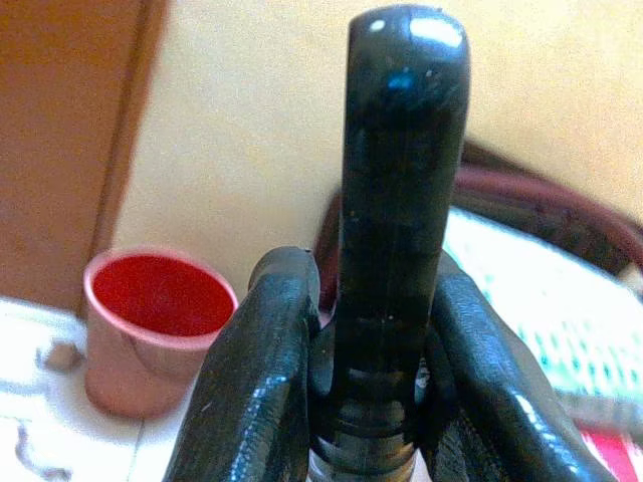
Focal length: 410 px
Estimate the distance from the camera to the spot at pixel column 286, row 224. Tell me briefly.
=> 921 mm, roughly.
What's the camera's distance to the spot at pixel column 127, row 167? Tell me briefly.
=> The depth is 831 mm.
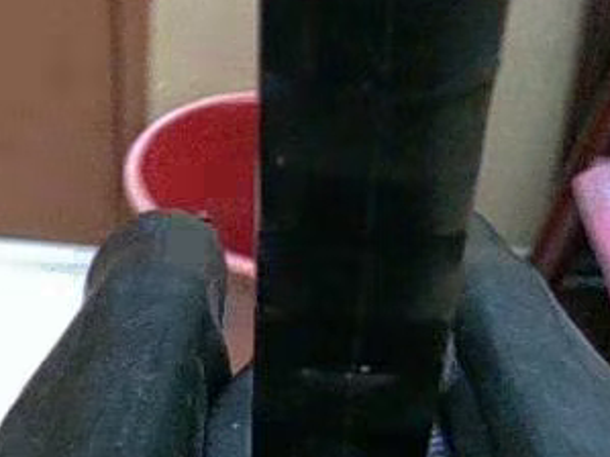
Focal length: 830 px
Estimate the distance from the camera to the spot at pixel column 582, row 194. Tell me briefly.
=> 779 mm, roughly.
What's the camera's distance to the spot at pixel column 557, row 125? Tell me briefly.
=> The depth is 934 mm.
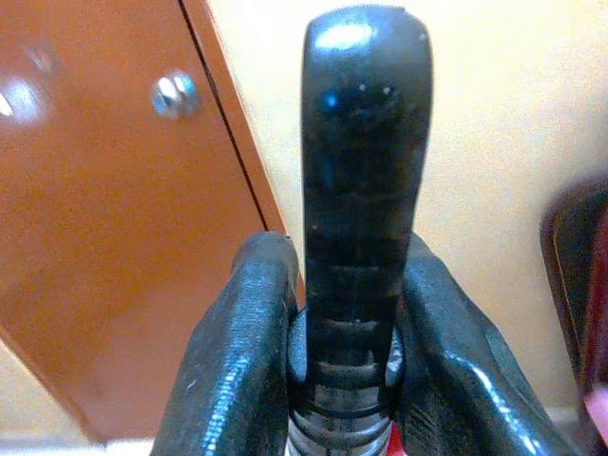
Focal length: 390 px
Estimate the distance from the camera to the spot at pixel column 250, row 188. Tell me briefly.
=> 660 mm, roughly.
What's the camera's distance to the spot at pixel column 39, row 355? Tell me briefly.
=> The depth is 992 mm.
